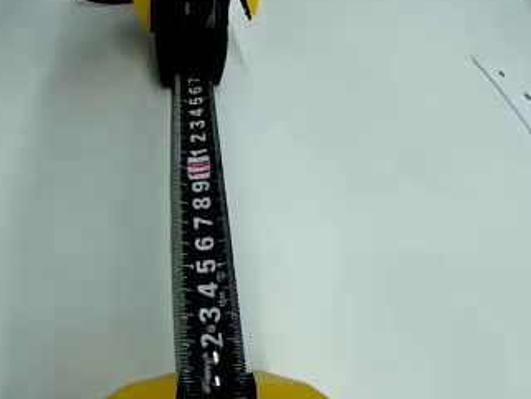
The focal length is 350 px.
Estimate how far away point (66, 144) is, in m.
0.192
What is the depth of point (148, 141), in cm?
19.1
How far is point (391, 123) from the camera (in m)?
0.197
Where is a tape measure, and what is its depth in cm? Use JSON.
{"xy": [210, 366], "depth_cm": 11.5}
